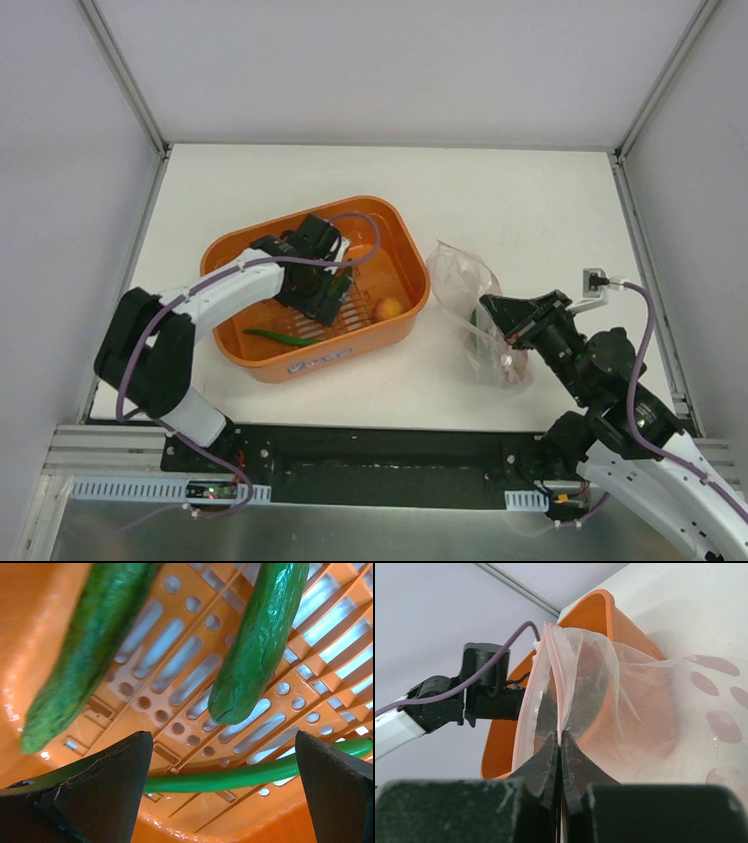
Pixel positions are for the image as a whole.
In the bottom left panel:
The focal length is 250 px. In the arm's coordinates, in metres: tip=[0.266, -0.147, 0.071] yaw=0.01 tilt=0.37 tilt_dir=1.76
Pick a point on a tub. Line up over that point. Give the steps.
Tub: pixel (10, 650)
Where the gripper would land: (225, 709)
Error right in the image ~ -0.142 m
Error up in the image ~ 0.041 m
Image right, in the arm's axes = (cos(yaw), sin(yaw)) = (cos(0.01), sin(0.01)) = (1.000, 0.010)
Image up, in the arm's axes = (-sin(yaw), cos(yaw)) = (-0.010, 1.000)
Move = error right * image right + error up * image up = -0.142 * (1.000, 0.010) + 0.041 * (-0.010, 1.000) = (-0.142, 0.040) m
Goal = tip + move = (0.266, -0.147) + (-0.142, 0.040) = (0.124, -0.107) m
Distance to move = sqrt((-0.142)**2 + 0.040**2) = 0.148 m
Lined up before moving (within 0.02 m)? 0.148 >= 0.02, so no
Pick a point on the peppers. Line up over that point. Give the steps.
Peppers: pixel (231, 778)
Where the gripper would land: (225, 709)
Error right in the image ~ 0.005 m
Error up in the image ~ -0.055 m
Image right, in the arm's axes = (cos(yaw), sin(yaw)) = (cos(0.01), sin(0.01)) = (1.000, 0.010)
Image up, in the arm's axes = (-sin(yaw), cos(yaw)) = (-0.010, 1.000)
Move = error right * image right + error up * image up = 0.005 * (1.000, 0.010) + (-0.055) * (-0.010, 1.000) = (0.006, -0.055) m
Goal = tip + move = (0.266, -0.147) + (0.006, -0.055) = (0.272, -0.202) m
Distance to move = sqrt(0.006**2 + (-0.055)**2) = 0.055 m
Lined up before moving (within 0.02 m)? 0.055 >= 0.02, so no
